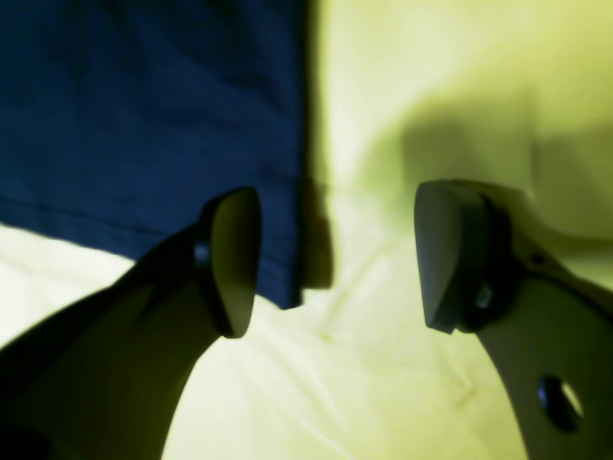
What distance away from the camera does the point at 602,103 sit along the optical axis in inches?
3.71

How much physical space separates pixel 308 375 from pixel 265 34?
0.532 feet

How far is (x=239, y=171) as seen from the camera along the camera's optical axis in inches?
6.73

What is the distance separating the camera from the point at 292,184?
15.8 centimetres

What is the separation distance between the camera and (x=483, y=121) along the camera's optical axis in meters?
0.112

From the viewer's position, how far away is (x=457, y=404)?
5.60 inches

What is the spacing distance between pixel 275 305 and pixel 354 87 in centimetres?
11.1

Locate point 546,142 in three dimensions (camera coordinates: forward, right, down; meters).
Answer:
(0.104, 0.078, -0.028)

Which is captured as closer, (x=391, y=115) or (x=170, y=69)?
(x=391, y=115)

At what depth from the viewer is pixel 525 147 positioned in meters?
0.107

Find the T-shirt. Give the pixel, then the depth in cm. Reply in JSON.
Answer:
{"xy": [110, 115], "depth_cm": 20.8}

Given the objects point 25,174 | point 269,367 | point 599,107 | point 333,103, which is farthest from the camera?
point 25,174

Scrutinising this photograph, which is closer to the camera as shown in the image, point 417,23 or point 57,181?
point 417,23

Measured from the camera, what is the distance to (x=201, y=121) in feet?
0.576

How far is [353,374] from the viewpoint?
168mm

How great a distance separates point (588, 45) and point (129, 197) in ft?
0.749

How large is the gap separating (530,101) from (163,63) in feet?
0.538

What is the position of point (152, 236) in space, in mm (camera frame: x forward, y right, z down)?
(219, -91, 4)
